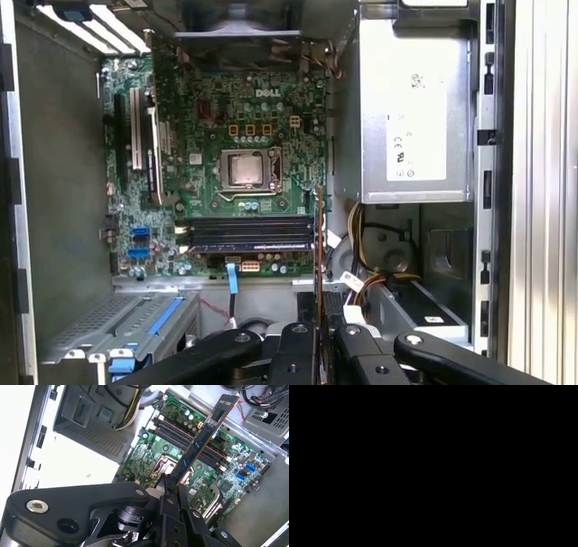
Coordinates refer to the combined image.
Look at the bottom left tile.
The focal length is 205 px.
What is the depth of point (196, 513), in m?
0.129
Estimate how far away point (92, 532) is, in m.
0.091
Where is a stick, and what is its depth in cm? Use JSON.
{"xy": [207, 436], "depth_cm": 15.4}
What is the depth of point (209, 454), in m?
0.381
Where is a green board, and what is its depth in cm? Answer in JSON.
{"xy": [243, 472], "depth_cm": 39.5}
